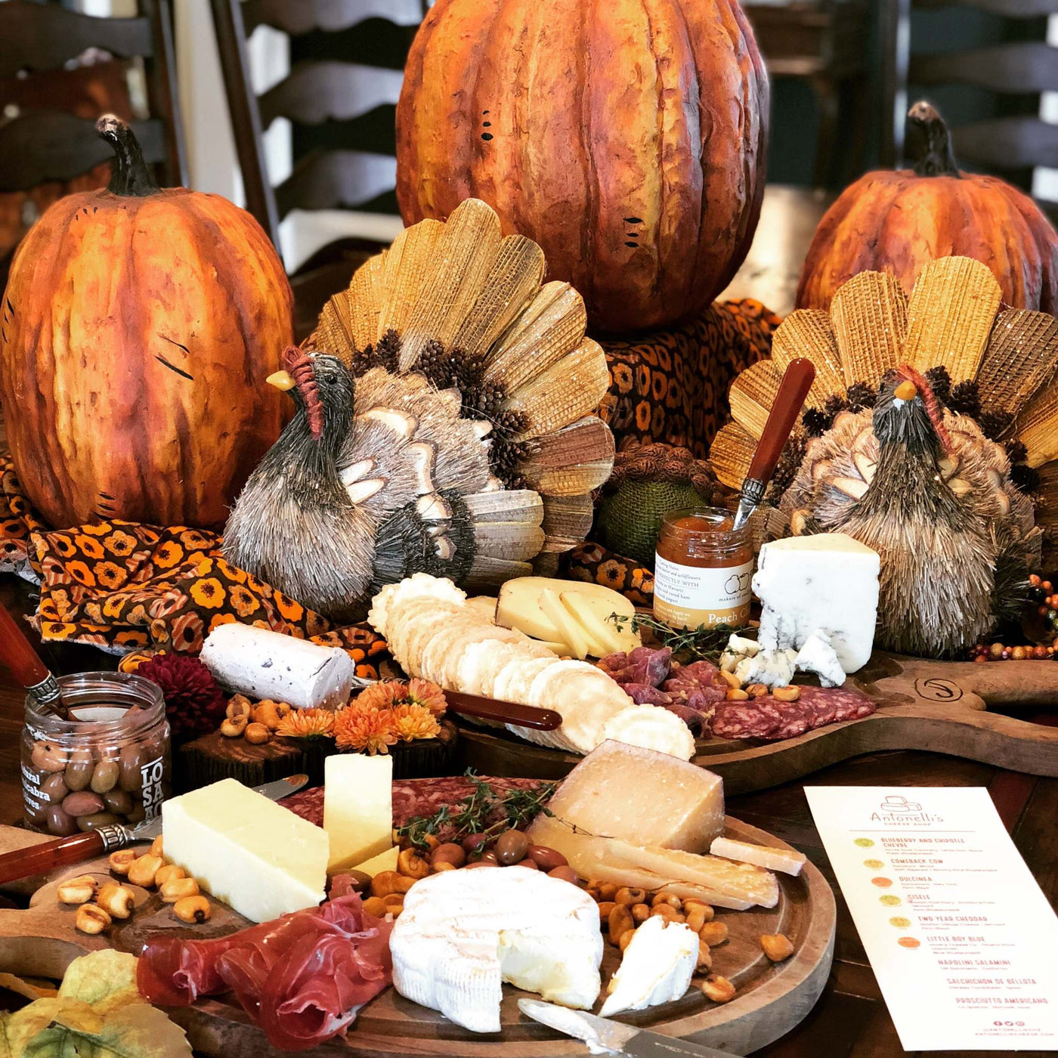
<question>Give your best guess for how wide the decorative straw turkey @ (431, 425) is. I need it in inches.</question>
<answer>10.8 in.</answer>
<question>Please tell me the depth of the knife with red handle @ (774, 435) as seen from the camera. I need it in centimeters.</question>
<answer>132.4 cm.</answer>
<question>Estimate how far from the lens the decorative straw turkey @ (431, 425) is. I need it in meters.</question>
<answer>1.322 m.</answer>
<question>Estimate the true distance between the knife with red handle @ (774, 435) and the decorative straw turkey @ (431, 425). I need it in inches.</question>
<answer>8.6 in.</answer>
